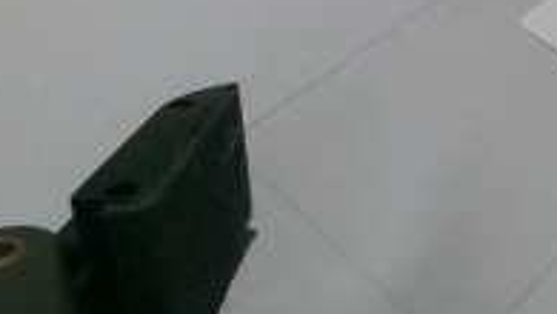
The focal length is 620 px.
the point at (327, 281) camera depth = 15.6 cm
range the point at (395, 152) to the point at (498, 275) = 4.7 cm
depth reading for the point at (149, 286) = 7.9 cm
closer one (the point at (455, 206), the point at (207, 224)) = the point at (207, 224)
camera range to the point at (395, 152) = 17.8 cm
